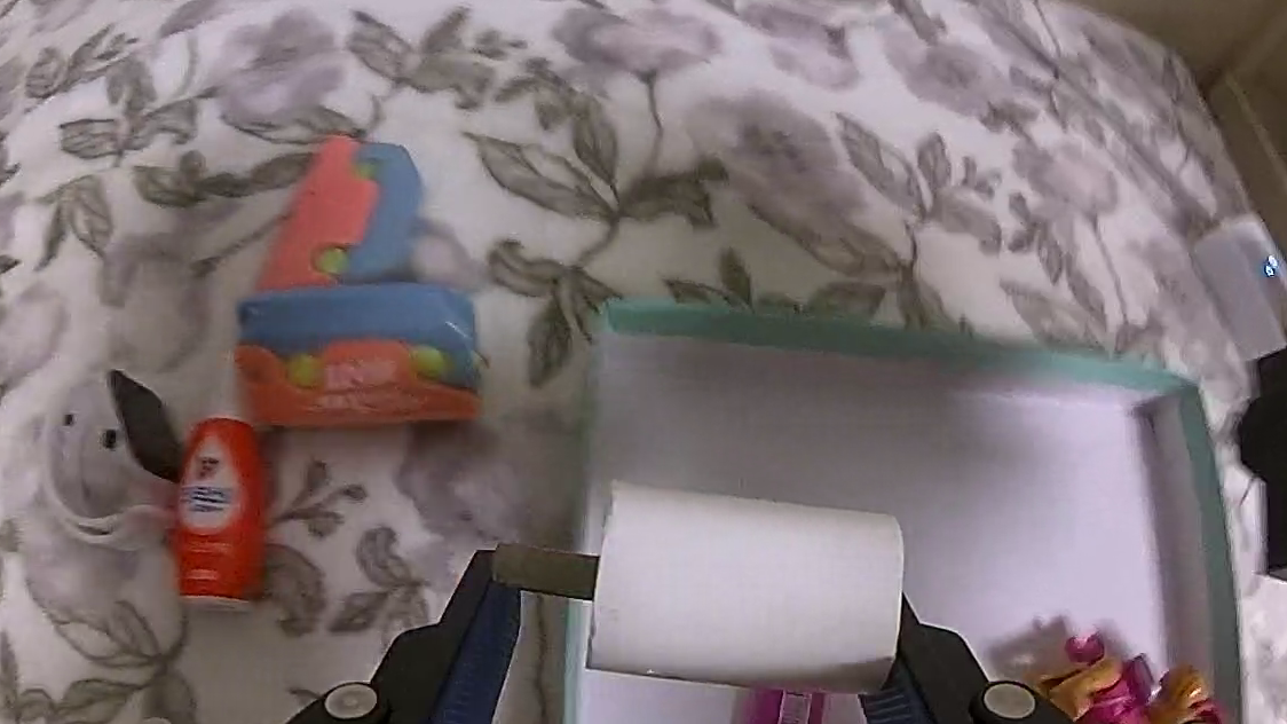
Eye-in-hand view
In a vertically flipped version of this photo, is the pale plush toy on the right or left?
left
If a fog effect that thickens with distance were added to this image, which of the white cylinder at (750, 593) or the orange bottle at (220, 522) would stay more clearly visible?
the white cylinder
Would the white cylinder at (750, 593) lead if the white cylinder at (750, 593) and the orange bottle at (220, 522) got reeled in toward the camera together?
yes
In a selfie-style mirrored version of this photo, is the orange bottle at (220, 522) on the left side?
no
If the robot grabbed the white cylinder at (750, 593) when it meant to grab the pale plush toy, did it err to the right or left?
right
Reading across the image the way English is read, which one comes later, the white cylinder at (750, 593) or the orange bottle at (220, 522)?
the white cylinder
